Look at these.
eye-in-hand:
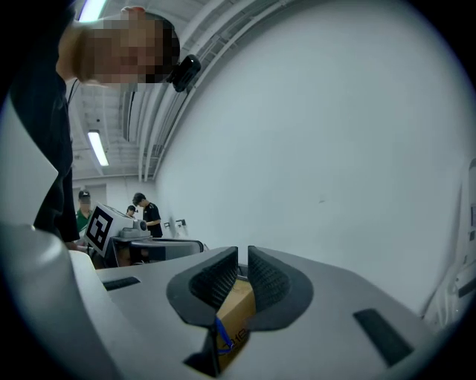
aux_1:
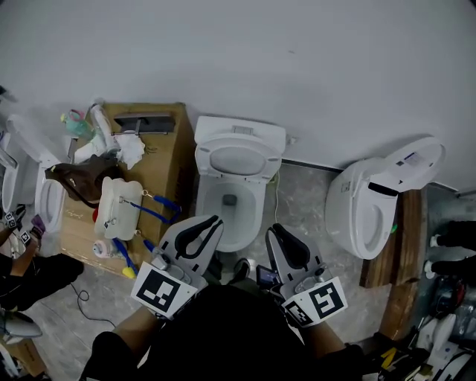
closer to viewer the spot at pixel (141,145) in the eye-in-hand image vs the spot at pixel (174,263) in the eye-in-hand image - the spot at pixel (174,263) in the eye-in-hand image
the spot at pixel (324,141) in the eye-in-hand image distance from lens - 42.7 cm
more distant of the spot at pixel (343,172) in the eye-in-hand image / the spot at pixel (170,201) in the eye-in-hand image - the spot at pixel (170,201) in the eye-in-hand image
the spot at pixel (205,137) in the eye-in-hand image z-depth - 107.4 cm
